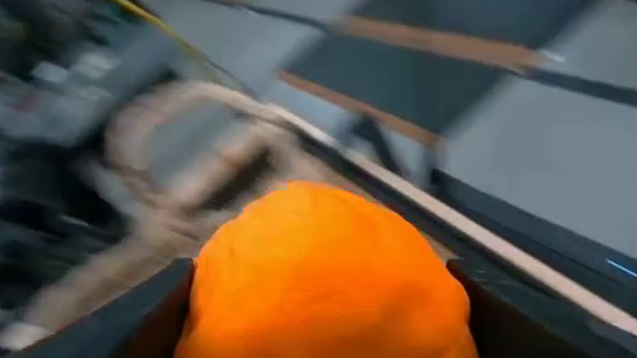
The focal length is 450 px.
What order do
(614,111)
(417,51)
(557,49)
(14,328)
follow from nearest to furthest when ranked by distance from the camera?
(14,328) → (614,111) → (557,49) → (417,51)

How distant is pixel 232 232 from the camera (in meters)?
0.094

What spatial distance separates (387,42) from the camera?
2.431 metres

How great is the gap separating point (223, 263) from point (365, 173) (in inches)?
20.40

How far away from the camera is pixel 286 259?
0.269ft

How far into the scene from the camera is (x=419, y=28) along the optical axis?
2.382 meters

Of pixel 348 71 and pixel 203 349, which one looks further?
pixel 348 71

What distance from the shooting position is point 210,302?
8.3cm

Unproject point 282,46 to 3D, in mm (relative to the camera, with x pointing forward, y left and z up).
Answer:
(2970, 242, 867)

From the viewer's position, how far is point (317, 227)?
88mm

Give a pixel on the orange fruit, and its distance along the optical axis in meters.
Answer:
(328, 314), 0.078 meters

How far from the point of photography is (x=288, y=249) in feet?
0.275

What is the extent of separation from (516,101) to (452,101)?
245mm

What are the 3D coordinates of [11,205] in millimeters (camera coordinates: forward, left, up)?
(498, 362, -31)

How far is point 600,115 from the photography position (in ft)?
5.026

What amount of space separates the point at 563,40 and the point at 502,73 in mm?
253

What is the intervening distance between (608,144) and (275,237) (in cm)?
163.2

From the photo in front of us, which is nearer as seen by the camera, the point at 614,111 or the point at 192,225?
the point at 192,225
